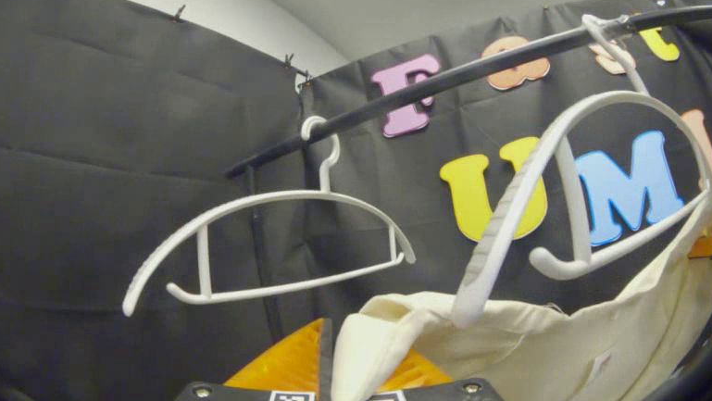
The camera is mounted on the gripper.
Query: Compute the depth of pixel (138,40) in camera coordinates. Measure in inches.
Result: Roughly 27.0 in.
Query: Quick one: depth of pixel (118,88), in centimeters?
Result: Estimated at 61.5 cm.
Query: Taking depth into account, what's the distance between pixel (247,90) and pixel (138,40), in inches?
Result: Roughly 21.0 in.
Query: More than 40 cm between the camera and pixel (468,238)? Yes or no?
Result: yes
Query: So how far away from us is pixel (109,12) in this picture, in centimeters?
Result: The camera is 56.7 cm from pixel (109,12).
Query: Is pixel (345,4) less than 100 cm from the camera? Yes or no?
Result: no
